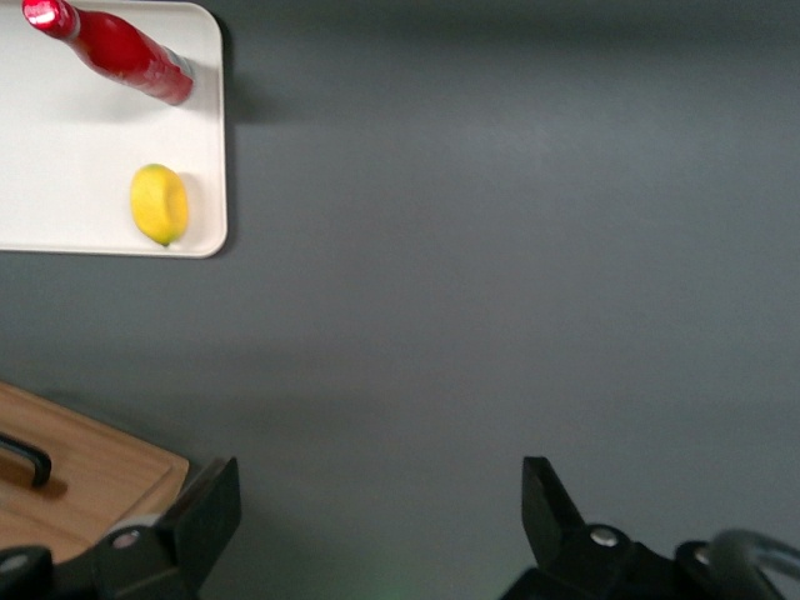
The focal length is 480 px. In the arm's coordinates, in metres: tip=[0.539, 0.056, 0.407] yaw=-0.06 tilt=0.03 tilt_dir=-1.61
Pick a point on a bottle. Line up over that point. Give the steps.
Bottle: at (104, 40)
Where the gripper would land: (398, 289)
Offset right in the image ≈ -0.228 m
Offset up in the image ≈ 0.226 m
Image right, in the arm's axes = (cos(yaw), sin(yaw)) = (cos(-0.06), sin(-0.06)) = (0.998, -0.060)
Image up, in the arm's axes = (-sin(yaw), cos(yaw)) = (0.060, 0.998)
Move = offset right × image right + offset up × image up = -0.228 × (0.998, -0.060) + 0.226 × (0.060, 0.998) = (-0.214, 0.239) m
Target = tip + move = (0.539, 0.056) + (-0.214, 0.239) = (0.325, 0.295) m
Length of the move = √((-0.214)² + 0.239²) = 0.321 m
Lined up already (within 0.02 m)? 0.321 ≥ 0.02, so no
